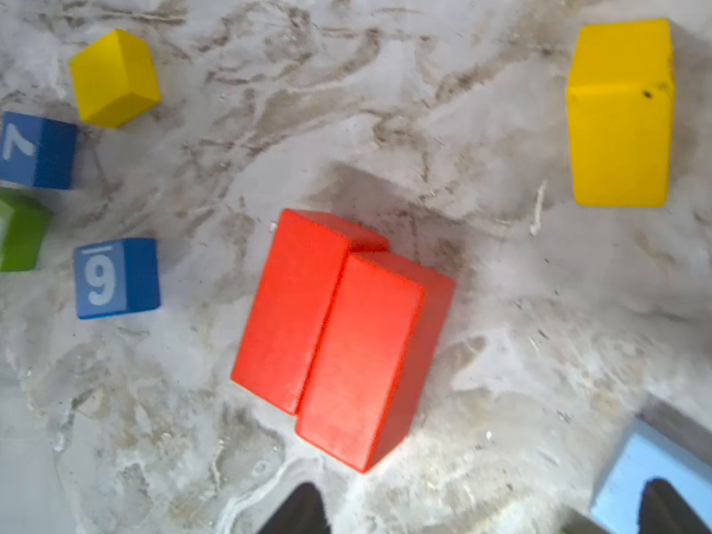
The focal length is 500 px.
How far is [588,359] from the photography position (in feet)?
0.506

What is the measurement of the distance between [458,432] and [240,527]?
10.5 cm

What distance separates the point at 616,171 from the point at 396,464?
0.127 m

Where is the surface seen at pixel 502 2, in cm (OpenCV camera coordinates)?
(5.2, -8.9, 16.5)

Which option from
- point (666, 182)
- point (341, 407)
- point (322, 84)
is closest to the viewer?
point (666, 182)

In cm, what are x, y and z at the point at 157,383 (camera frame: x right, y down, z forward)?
(-8.2, 4.7, 25.3)

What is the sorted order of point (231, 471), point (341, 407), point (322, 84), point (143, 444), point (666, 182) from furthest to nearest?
point (143, 444), point (231, 471), point (322, 84), point (341, 407), point (666, 182)

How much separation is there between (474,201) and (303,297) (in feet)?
0.216

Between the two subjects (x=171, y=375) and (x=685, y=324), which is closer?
(x=685, y=324)

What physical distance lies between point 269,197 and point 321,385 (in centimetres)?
8.3

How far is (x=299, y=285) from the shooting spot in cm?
17.6

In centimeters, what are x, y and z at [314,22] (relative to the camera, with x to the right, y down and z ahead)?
(-1.5, -9.4, 20.7)

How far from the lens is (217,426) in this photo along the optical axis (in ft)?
0.775

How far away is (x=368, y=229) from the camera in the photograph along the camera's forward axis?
7.53 inches

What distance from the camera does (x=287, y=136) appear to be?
0.214 metres

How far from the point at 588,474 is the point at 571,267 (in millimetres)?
65

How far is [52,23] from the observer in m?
0.286

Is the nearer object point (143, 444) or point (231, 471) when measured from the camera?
point (231, 471)

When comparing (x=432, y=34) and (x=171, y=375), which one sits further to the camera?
(x=171, y=375)

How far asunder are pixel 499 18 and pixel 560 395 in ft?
0.416

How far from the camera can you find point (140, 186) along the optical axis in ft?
0.843

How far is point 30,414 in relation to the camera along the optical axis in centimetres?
29.6

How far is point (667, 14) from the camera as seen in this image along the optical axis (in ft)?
0.447
